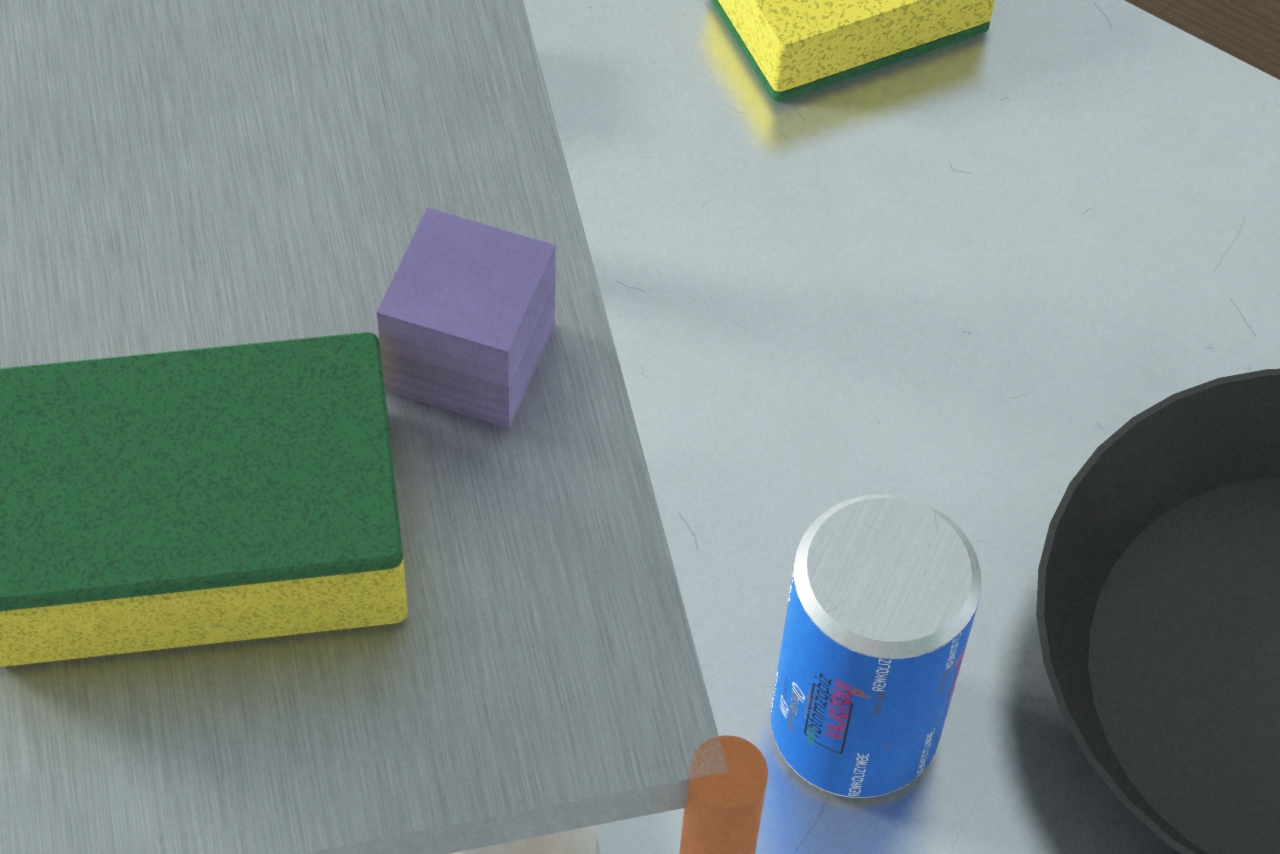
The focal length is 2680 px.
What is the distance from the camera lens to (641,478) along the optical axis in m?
0.708

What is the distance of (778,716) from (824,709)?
4.8 centimetres

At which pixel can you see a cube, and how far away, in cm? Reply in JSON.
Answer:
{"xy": [467, 316], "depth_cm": 69.1}

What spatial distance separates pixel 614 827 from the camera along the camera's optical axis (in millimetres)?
1016

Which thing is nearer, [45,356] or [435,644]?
[435,644]

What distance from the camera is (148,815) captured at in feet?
2.139

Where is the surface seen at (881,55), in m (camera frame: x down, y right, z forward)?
(-0.168, 0.109, 1.214)

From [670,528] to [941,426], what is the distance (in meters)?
0.124

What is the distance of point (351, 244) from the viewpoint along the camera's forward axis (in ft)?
2.450

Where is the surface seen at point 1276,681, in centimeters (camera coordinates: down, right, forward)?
(10.0, 25.0, 105.4)

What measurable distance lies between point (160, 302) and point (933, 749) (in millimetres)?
405

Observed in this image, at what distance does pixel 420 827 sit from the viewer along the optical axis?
65.2cm

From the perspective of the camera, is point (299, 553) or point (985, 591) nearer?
point (299, 553)

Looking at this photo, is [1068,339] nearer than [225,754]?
No

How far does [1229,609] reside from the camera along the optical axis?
3.512ft

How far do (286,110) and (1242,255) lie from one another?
541 millimetres

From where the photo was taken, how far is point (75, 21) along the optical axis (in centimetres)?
78.7

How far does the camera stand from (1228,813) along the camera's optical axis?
3.354 ft
